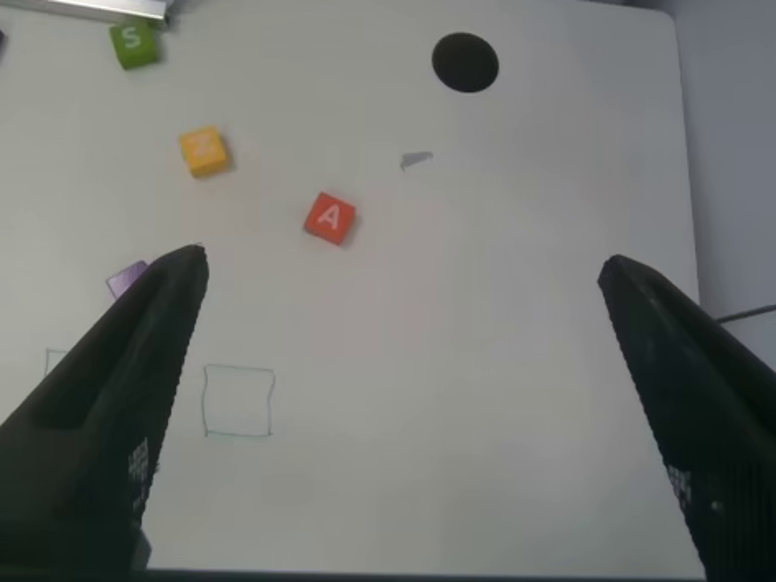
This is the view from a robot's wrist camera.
- How wide is the green square, for grasping purposes?
- 3.1 cm
- What width must the gripper clear to close on the yellow block?
- 3.1 cm
- Judging from the image, how far is the yellow block seen at (203, 147) from the green square seen at (132, 35)?
- 11.1 cm
- What's the depth of the yellow block in this frame?
- 40.4 cm
